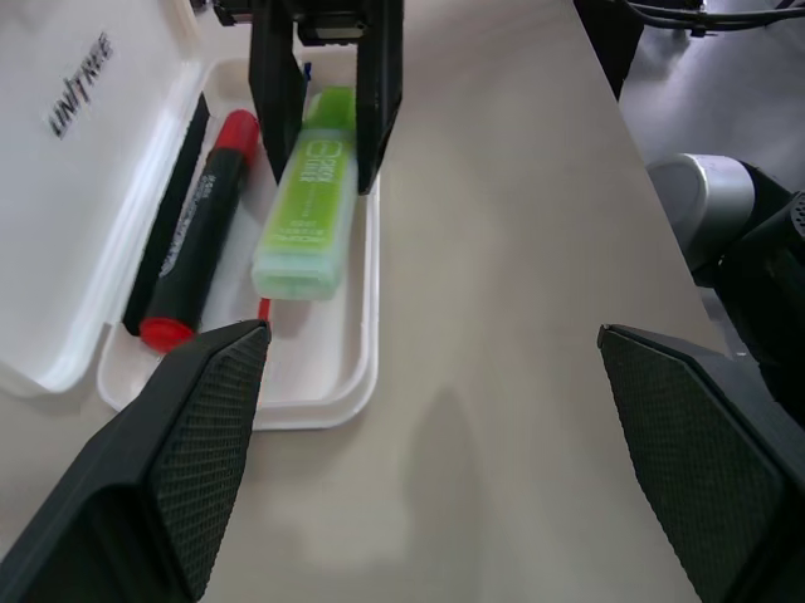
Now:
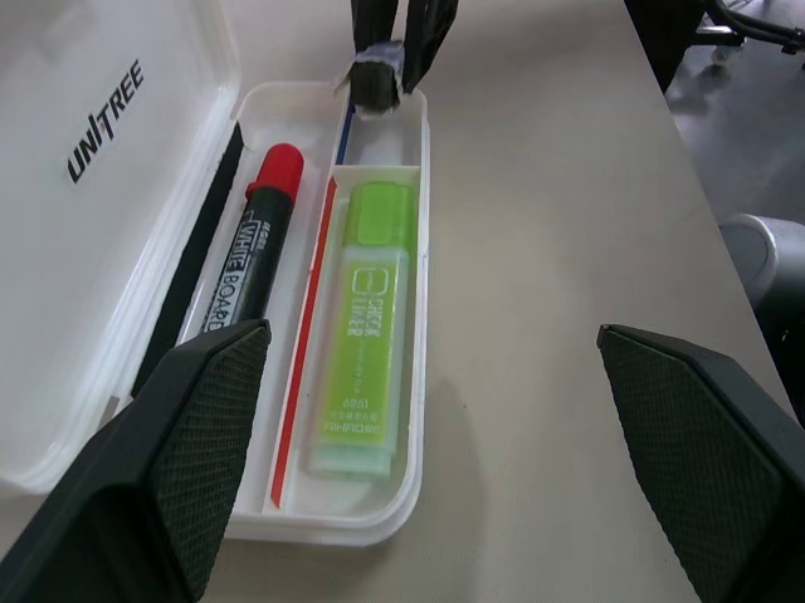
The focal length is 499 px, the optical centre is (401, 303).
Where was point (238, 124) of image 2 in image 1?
[202, 95]
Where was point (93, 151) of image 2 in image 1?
[72, 111]
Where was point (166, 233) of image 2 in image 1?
[143, 188]
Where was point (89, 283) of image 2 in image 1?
[78, 226]
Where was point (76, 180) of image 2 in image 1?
[58, 134]
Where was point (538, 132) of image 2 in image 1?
[475, 84]
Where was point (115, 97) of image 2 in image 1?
[86, 64]
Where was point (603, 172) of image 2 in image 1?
[533, 114]
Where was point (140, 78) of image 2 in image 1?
[107, 49]
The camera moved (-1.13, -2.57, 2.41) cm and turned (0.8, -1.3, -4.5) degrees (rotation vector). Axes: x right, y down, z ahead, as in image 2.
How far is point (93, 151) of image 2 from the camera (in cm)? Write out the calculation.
In image 1: (72, 111)
Lens distortion: small
Without the rotation = (72, 111) rotated by (-0.8, 1.3, 4.5) degrees = (105, 97)
Shift in y = 97 − 151 = -54 px
Pixels from centre = 97 − 303 = -206 px
Depth = (focal length × move down − pixels from centre × move ahead) ÷ shift = (499 × (-2.57) − (-206) × 2.41) ÷ (-54) = (-1282.43 − (-496.46)) ÷ (-54) = -785.97 ÷ (-54) = 14.6 cm
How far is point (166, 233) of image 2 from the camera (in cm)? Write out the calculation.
In image 1: (143, 188)
Lens distortion: small
Without the rotation = (143, 188) rotated by (-0.8, 1.3, 4.5) degrees = (167, 177)
Shift in y = 177 − 233 = -56 px
Pixels from centre = 177 − 303 = -126 px
Depth = (focal length × move down − pixels from centre × move ahead) ÷ shift = (499 × (-2.57) − (-126) × 2.41) ÷ (-56) = (-1282.43 − (-303.66)) ÷ (-56) = -978.77 ÷ (-56) = 17.5 cm
